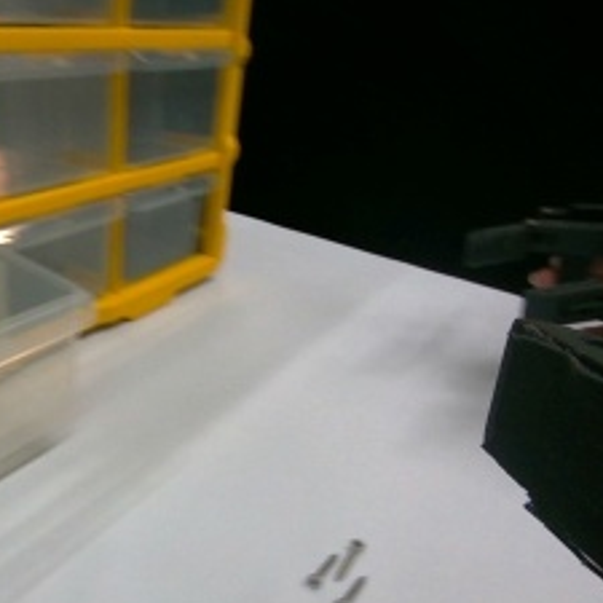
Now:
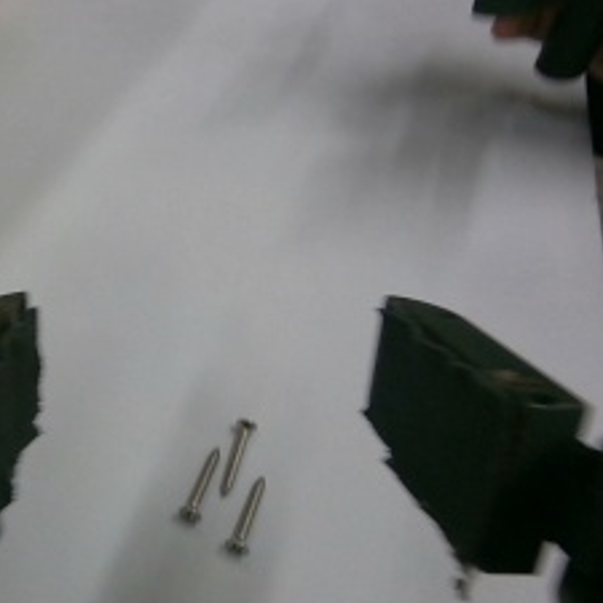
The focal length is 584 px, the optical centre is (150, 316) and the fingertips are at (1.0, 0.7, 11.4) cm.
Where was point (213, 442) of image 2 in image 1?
[333, 550]
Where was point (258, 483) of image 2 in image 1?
[363, 578]
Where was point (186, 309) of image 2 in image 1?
[325, 474]
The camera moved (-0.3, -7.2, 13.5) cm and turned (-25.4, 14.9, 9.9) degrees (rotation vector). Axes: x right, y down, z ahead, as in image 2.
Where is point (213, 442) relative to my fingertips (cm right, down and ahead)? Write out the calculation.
In image 1: (333, 550)
Lens distortion: small
Without the rotation = (333, 550) rotated by (25.4, -14.9, -9.9) degrees = (180, 257)
Disparity in y = 257 - 442 = -185 px
Pixels from centre = 257 - 316 = -59 px
Depth = (focal length * move down - pixels from centre * move ahead) / disparity = (584 * (-7.2) - (-59) * 13.5) / (-185) = (-4204.8 - (-796.5)) / (-185) = -3408.3 / (-185) = 18.4 cm
Right of the camera = (x - centre x) * depth / focal length = (213 - 150) * 18.4 / 584 = 2.0 cm
Down from the camera = (y - centre y) * depth / focal length = (442 - 316) * 18.4 / 584 = 4.0 cm
Offset = (right, down, depth) - fingertips = (2.0, 4.0, 18.4) - (1.0, 0.7, 11.4) = (1.0, 3.3, 7.0) cm
Between the fingers? no
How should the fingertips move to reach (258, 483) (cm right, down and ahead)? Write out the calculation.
In image 1: (363, 578)
Lens distortion: small
Without the rotation = (363, 578) rotated by (25.4, -14.9, -9.9) degrees = (207, 275)
Disparity in y = 275 - 483 = -208 px
Pixels from centre = 275 - 316 = -41 px
Depth = (focal length * move down - pixels from centre * move ahead) / disparity = (584 * (-7.2) - (-41) * 13.5) / (-208) = (-4204.8 - (-553.5)) / (-208) = -3651.3 / (-208) = 17.6 cm
Right of the camera = (x - centre x) * depth / focal length = (258 - 150) * 17.6 / 584 = 3.3 cm
Down from the camera = (y - centre y) * depth / focal length = (483 - 316) * 17.6 / 584 = 5.0 cm
Offset = (right, down, depth) - fingertips = (3.3, 5.0, 17.6) - (1.0, 0.7, 11.4) = (2.3, 4.3, 6.2) cm
Between the fingers? no
